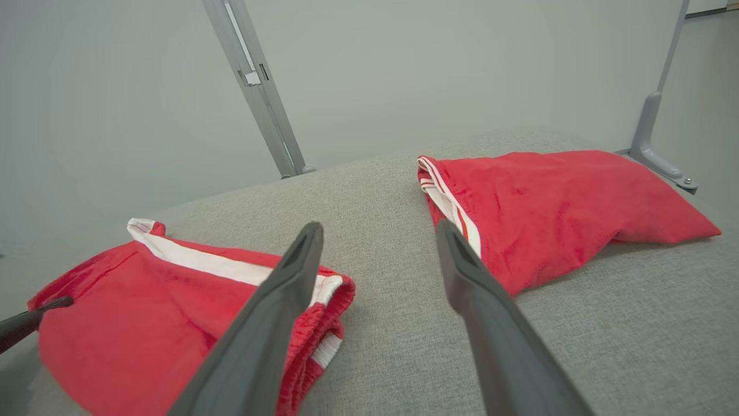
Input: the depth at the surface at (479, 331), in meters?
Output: It's 0.071 meters away.
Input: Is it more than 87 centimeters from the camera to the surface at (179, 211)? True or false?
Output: false
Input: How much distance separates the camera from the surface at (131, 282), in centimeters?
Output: Maybe 27.5 centimeters.
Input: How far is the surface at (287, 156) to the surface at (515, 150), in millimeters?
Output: ~501 millimeters
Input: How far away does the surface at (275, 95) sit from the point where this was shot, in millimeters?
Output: 604 millimeters or so.
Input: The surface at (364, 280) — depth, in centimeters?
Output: Somewhere near 23.9 centimeters.
